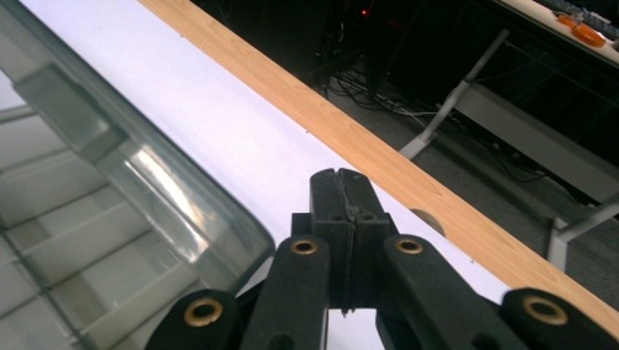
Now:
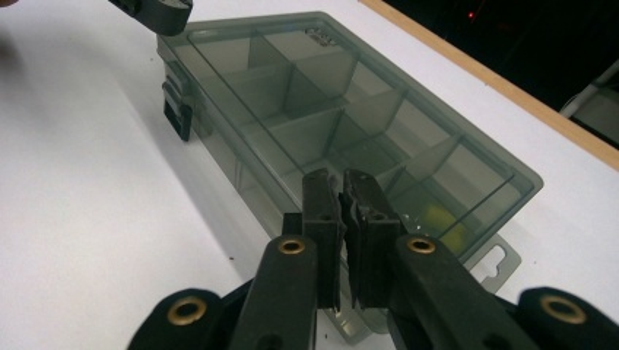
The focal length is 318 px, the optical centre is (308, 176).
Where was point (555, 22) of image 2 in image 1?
[434, 21]
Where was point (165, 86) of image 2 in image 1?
out of view
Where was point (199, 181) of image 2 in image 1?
out of view
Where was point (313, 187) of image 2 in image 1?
on the gripper
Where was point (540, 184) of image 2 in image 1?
hidden
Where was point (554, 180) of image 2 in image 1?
hidden
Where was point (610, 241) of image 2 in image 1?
hidden
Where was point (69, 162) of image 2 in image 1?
out of view
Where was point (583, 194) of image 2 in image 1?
hidden
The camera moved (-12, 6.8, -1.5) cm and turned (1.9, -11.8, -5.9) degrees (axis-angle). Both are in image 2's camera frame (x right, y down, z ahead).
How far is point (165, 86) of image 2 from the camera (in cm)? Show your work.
In image 1: out of view, so can't triangulate
Depth by eye ~ 17.8 cm
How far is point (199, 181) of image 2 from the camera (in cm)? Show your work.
In image 1: out of view, so can't triangulate
Depth by eye ~ 17.7 cm
